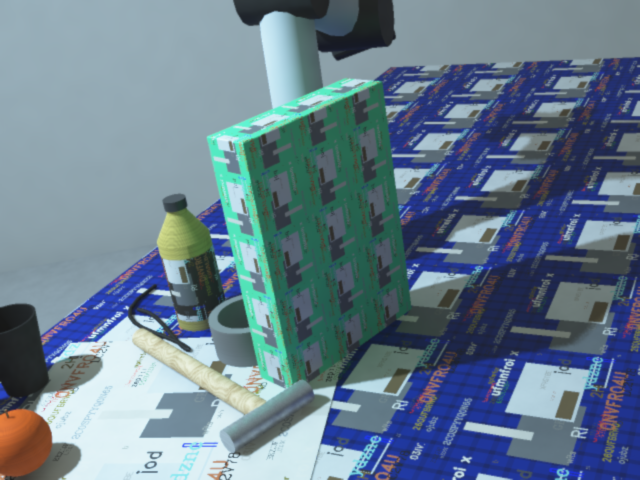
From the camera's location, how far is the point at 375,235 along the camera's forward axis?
1.002 meters

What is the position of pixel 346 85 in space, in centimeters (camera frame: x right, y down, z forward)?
(3.0, -17.7, 96.5)

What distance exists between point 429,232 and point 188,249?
0.396m

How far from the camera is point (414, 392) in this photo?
3.028 ft

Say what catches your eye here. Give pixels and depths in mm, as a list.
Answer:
- cup [21,351]: 1012 mm
- bottle [189,265]: 1081 mm

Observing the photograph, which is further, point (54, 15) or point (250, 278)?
point (54, 15)

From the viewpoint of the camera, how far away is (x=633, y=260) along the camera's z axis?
43.62 inches

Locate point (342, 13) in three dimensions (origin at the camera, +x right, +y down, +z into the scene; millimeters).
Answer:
(31, -311, 1156)

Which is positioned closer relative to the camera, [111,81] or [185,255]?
[185,255]

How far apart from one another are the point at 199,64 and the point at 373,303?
2609 millimetres

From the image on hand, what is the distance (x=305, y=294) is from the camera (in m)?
0.936

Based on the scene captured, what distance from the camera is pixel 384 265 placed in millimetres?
1025

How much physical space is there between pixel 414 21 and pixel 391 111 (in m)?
1.711

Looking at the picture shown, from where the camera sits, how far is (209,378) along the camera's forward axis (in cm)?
96.7

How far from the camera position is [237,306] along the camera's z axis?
1.079m

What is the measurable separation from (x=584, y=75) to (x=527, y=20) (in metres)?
1.722

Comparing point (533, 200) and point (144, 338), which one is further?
point (533, 200)

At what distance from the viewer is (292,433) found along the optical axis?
88.9cm
